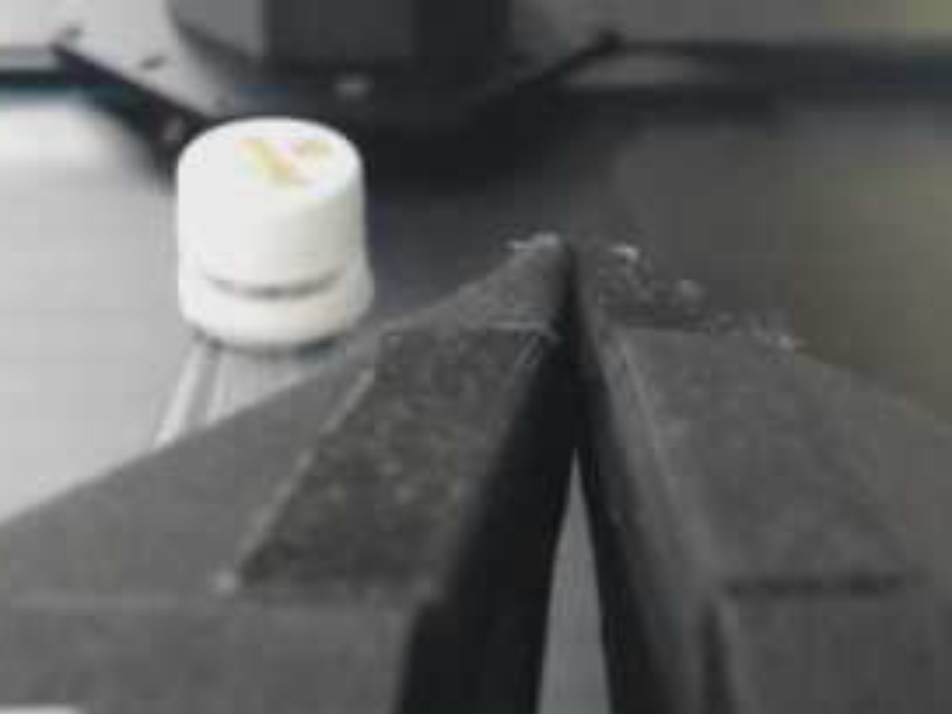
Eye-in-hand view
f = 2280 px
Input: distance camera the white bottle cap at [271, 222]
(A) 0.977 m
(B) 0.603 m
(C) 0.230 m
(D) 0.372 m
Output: D
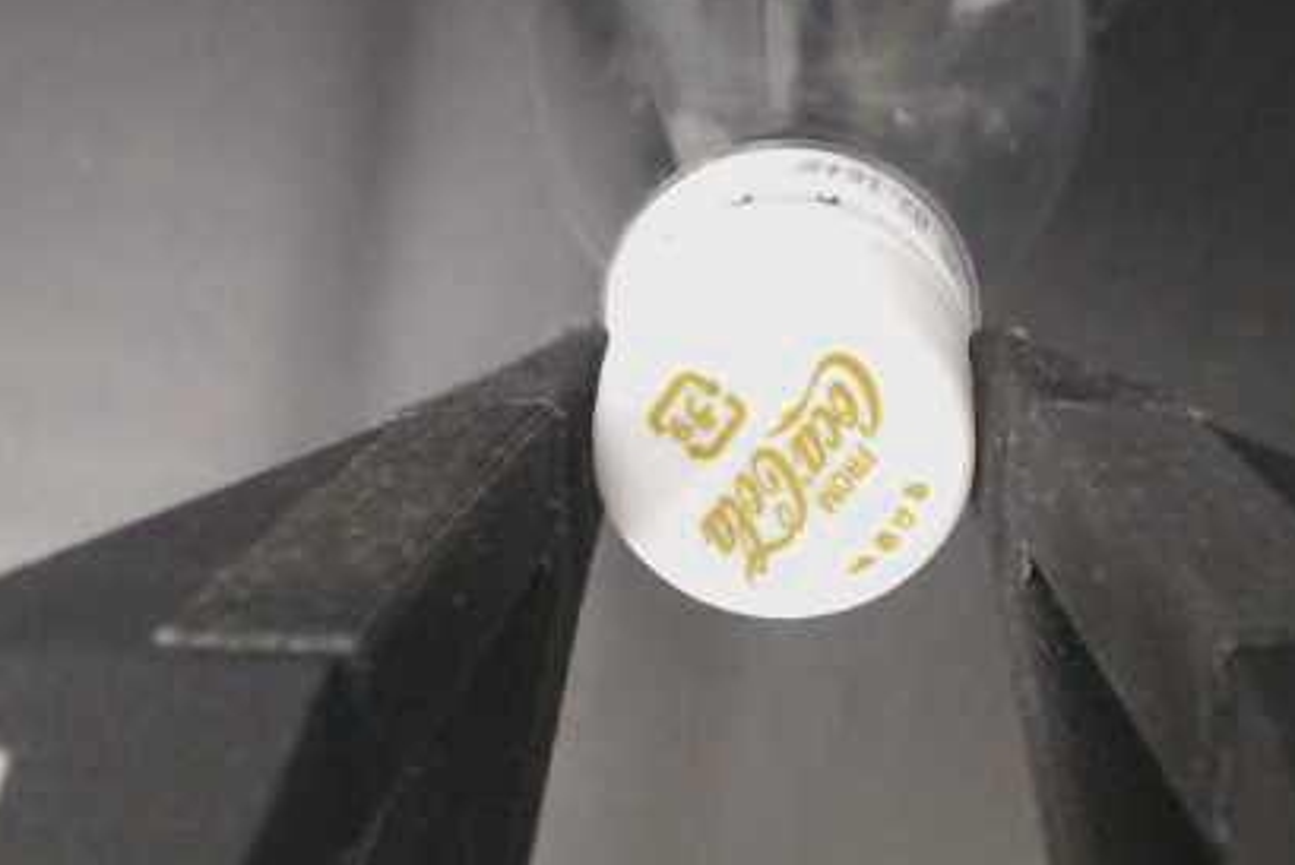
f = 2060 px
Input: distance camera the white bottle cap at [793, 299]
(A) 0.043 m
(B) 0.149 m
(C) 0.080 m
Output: B
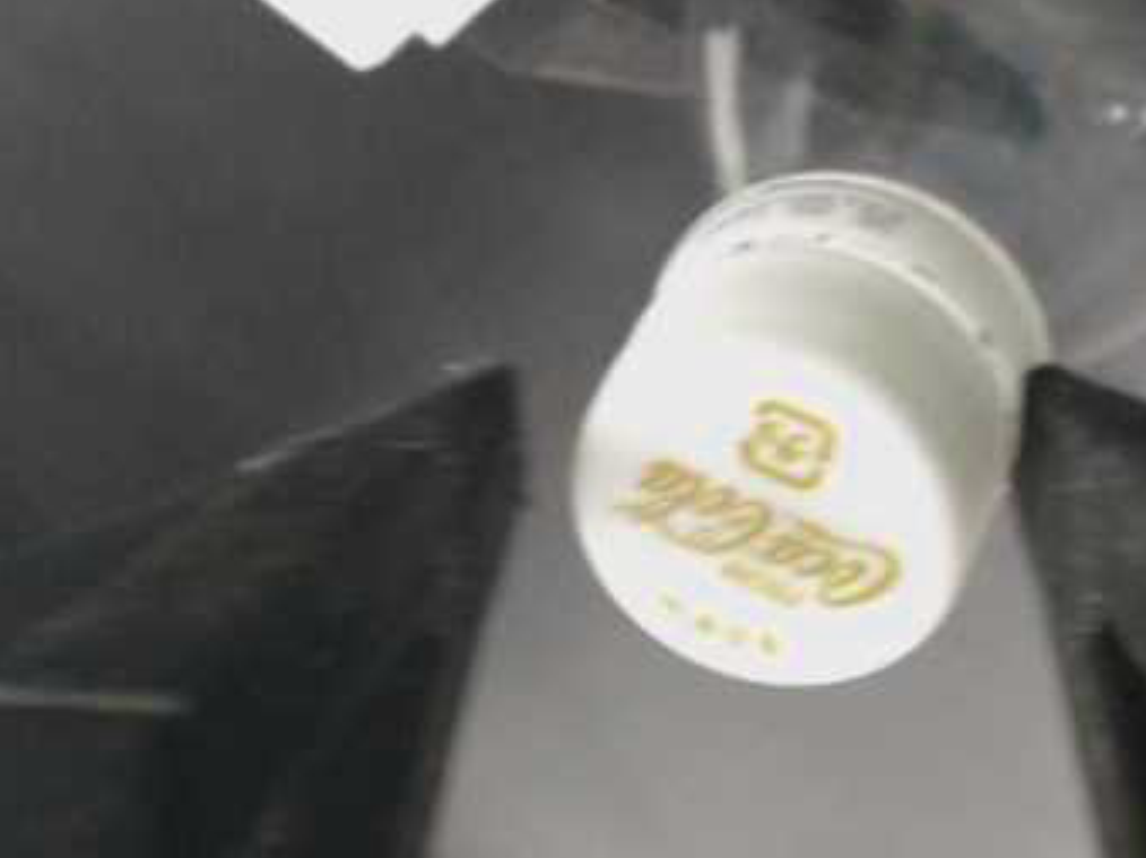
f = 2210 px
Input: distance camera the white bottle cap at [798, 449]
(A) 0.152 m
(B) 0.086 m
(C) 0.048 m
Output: A
